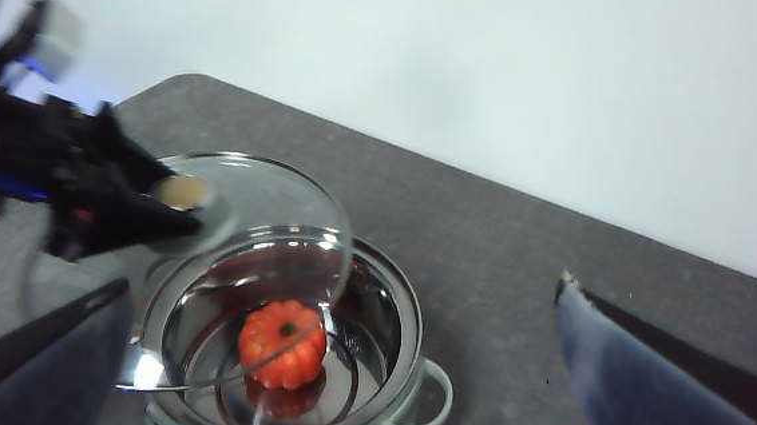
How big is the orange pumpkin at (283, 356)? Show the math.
Actual span ≈ 7.8 cm
Opposite edges: (276, 302), (288, 389)
Apparent span = sqrt((288 - 276)^2 + (389 - 302)^2) = 88 px
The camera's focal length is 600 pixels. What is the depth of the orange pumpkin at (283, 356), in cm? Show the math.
Distance = focal length * actual span / apparent span = 600 * 7.8 / 88 = 53.2 cm
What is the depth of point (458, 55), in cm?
82.4
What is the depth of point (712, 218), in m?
0.747
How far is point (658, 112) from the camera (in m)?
0.717
